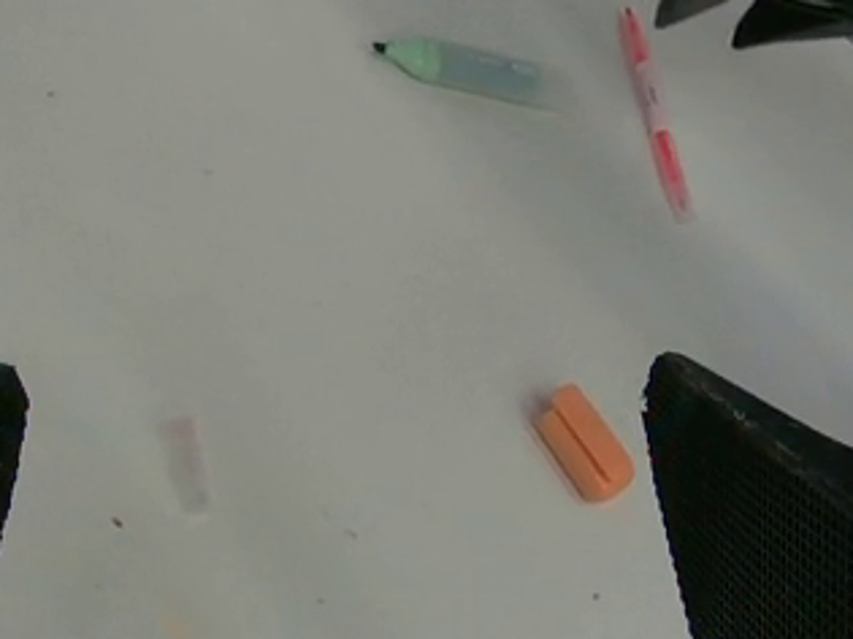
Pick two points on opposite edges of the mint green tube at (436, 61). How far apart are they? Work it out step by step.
Real size ≈ 9.1 cm
Edges: (374, 46), (545, 89)
Apparent size = √((545 − 374)² + (89 − 46)²) = 176 px
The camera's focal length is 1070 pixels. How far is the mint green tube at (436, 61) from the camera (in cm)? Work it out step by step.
Depth = focal length × real size ÷ apparent size = 1070 × 9.1 ÷ 176 = 55.3 cm
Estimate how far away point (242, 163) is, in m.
0.447
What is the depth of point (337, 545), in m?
0.371
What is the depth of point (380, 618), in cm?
36.2
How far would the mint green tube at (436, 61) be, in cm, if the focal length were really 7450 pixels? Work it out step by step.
Depth = focal length × real size ÷ apparent size = 7450 × 9.1 ÷ 176 = 385.2 cm
